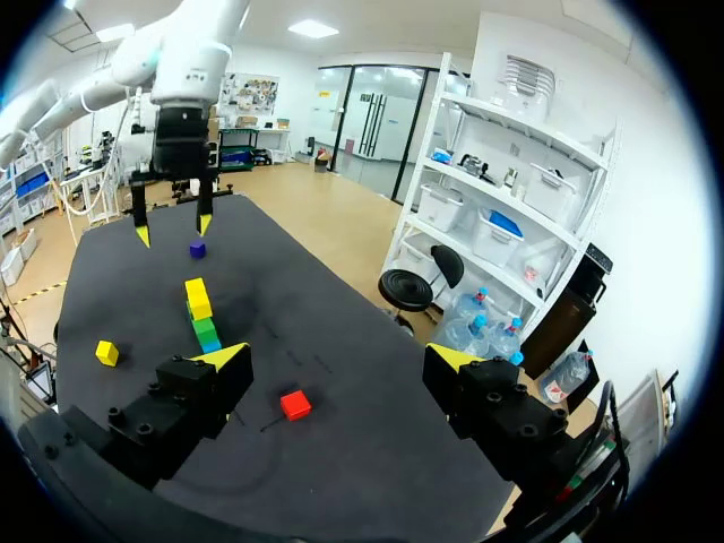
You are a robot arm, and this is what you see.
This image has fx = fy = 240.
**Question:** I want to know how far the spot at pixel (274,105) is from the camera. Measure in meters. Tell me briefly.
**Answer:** The spot at pixel (274,105) appears at a camera distance of 3.724 m.

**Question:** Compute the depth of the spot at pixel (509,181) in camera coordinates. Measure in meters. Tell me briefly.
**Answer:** Relative to the camera, the spot at pixel (509,181) sits at a depth of 1.080 m.

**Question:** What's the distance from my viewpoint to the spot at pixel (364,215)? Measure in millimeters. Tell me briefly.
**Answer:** The camera is separated from the spot at pixel (364,215) by 2877 mm.

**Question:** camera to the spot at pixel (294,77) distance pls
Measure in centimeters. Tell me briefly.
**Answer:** In this image, the depth of the spot at pixel (294,77) is roughly 356.0 cm.

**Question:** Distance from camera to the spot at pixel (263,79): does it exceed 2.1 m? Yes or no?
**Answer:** Yes.

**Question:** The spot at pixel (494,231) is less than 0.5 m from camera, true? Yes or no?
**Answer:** No.

